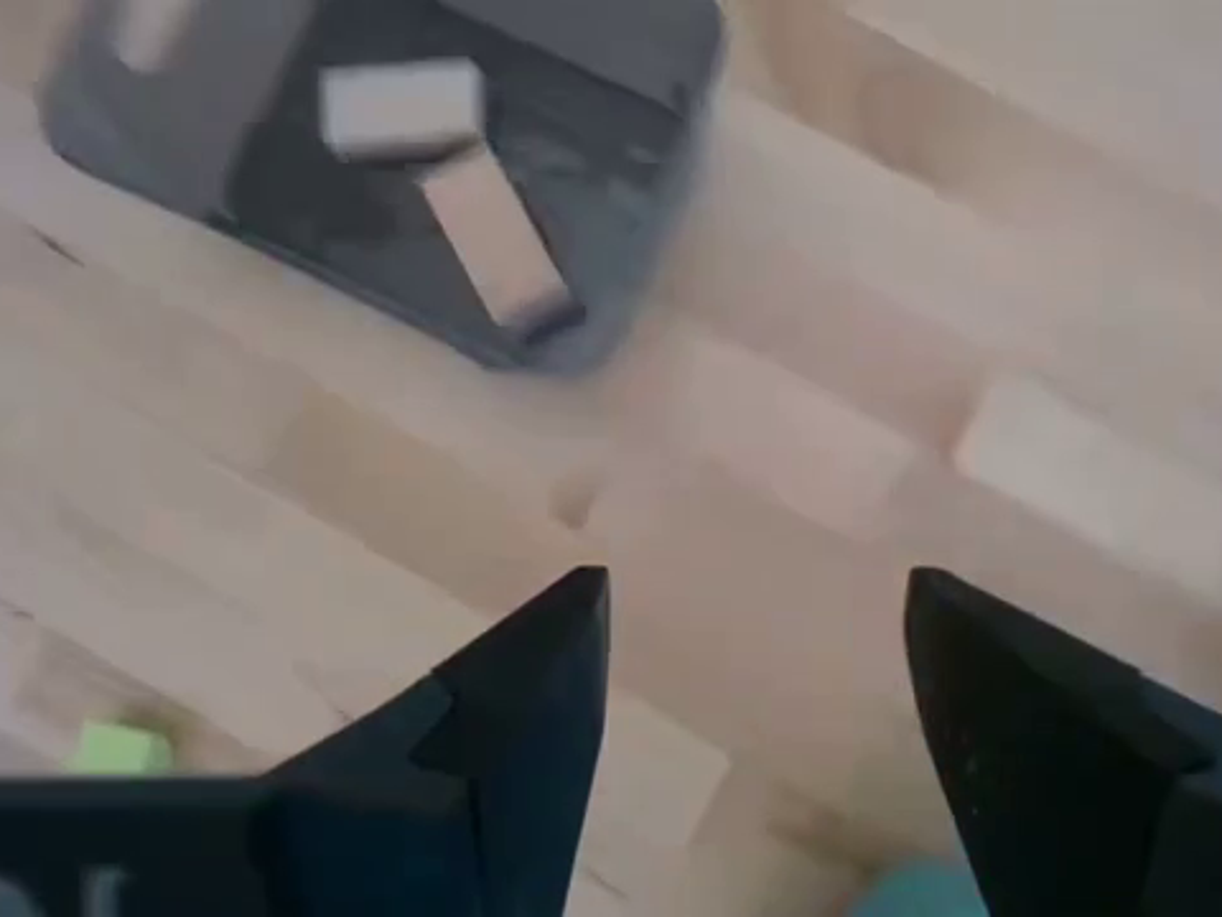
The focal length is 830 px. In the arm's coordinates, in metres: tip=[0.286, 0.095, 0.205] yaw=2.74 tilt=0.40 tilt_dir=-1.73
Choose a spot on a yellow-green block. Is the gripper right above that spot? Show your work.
Yellow-green block: at (120, 750)
Going straight down, the gripper lands at: (768, 520)
Gap right in the picture: about -0.257 m
Gap up in the picture: about -0.092 m
Picture right, in the arm's axes = (cos(yaw), sin(yaw)) = (cos(2.74), sin(2.74)) = (-0.920, 0.391)
Picture up, in the arm's axes = (-sin(yaw), cos(yaw)) = (-0.391, -0.920)
Move = gap right * picture right + gap up * picture up = -0.257 * (-0.920, 0.391) + (-0.092) * (-0.391, -0.920) = (0.272, -0.016) m
New position = tip + move = (0.286, 0.095) + (0.272, -0.016) = (0.558, 0.079) m
Distance to move = sqrt(0.272^2 + (-0.016)^2) = 0.272 m
Lined up (within 0.02 m)? 0.272 >= 0.02, so no
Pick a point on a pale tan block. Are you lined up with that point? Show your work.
Pale tan block: at (472, 194)
Going straight down, the gripper lands at: (768, 520)
Gap right in the picture: about -0.108 m
Gap up in the picture: about 0.122 m
Picture right, in the arm's axes = (cos(yaw), sin(yaw)) = (cos(2.74), sin(2.74)) = (-0.920, 0.391)
Picture up, in the arm's axes = (-sin(yaw), cos(yaw)) = (-0.391, -0.920)
Move = gap right * picture right + gap up * picture up = -0.108 * (-0.920, 0.391) + 0.122 * (-0.391, -0.920) = (0.052, -0.154) m
New position = tip + move = (0.286, 0.095) + (0.052, -0.154) = (0.338, -0.059) m
Distance to move = sqrt(0.052^2 + (-0.154)^2) = 0.163 m
Lined up (within 0.02 m)? 0.163 >= 0.02, so no
